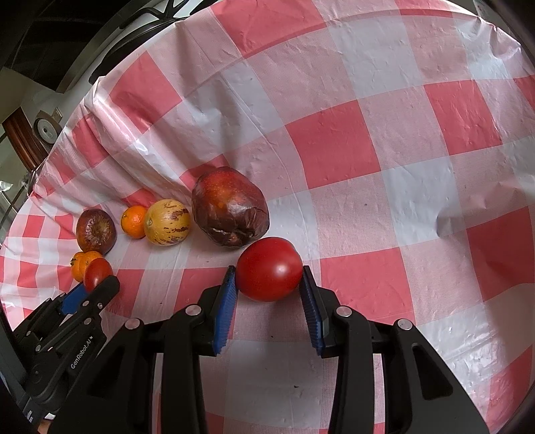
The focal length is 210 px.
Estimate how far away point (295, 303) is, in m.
0.12
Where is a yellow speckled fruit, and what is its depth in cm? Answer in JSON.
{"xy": [166, 225], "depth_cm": 16.2}
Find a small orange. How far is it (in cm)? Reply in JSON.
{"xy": [132, 217], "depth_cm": 19.9}
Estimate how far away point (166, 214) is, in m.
0.16
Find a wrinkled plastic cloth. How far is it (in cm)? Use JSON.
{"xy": [381, 124], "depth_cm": 11.6}
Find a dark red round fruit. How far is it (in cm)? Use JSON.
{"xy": [270, 265], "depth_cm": 10.6}
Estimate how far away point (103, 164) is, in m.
0.17
